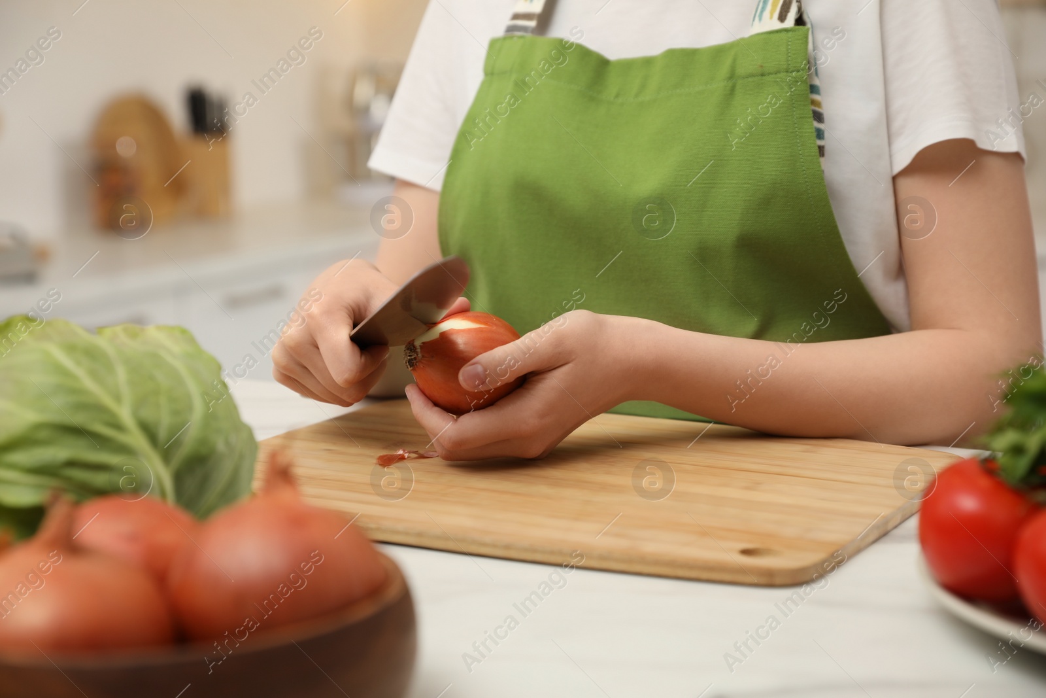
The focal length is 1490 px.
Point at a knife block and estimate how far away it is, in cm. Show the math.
Position in the image: (206, 176)
Endpoints: (204, 135), (209, 216)
Size in pixels = √((209 − 204)² + (216 − 135)²) = 81 px
Physical size ≈ 13.5 cm
Depth = focal length × physical size / size in pixels = 1490 × 13.5 / 81 = 248.3 cm
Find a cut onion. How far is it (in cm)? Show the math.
Position in the image: (454, 356)
Endpoints: (421, 389), (507, 324)
Size in pixels = √((507 − 421)² + (389 − 324)²) = 108 px
Physical size ≈ 7.1 cm
Depth = focal length × physical size / size in pixels = 1490 × 7.1 / 108 = 98.0 cm
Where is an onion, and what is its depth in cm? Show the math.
Position in the image: (270, 564)
Endpoints: (170, 596), (362, 535)
Size in pixels = √((362 − 170)² + (596 − 535)²) = 201 px
Physical size ≈ 7.7 cm
Depth = focal length × physical size / size in pixels = 1490 × 7.7 / 201 = 57.1 cm
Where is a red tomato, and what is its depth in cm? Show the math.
Position in the image: (973, 530)
Endpoints: (967, 460), (979, 600)
Size in pixels = √((979 − 967)² + (600 − 460)²) = 141 px
Physical size ≈ 6.4 cm
Depth = focal length × physical size / size in pixels = 1490 × 6.4 / 141 = 67.6 cm
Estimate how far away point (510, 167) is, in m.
1.154
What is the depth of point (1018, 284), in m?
1.039
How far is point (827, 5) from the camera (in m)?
1.082
